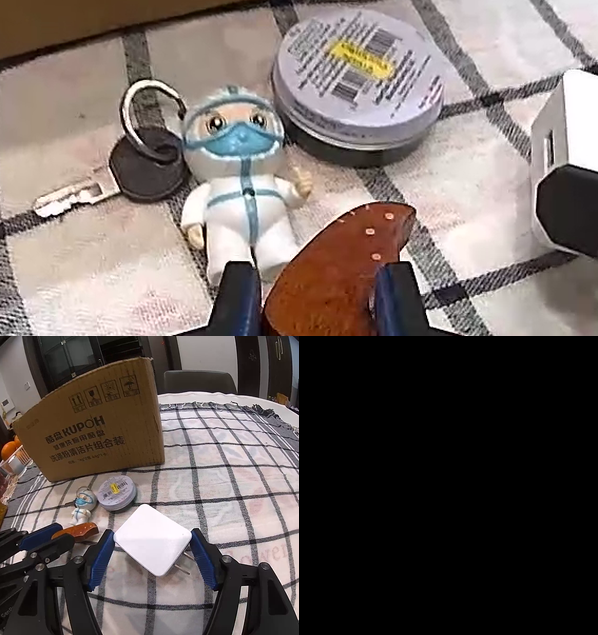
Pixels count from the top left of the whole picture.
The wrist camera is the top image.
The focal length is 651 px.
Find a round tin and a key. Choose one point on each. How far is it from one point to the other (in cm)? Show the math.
Round tin: at (359, 94), depth ≈ 17.6 cm
Key: at (114, 178), depth ≈ 16.7 cm
Gap in the image plane ≈ 6.9 cm
Depth gap = 17.6 − 16.7 = 0.9 cm
Distance = √(gap in the image plane² + depth gap²) = √(6.9² + 0.9²) = 7.0 cm
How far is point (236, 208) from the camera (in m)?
0.15
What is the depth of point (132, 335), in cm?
14.3
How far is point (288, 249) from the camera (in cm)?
15.0
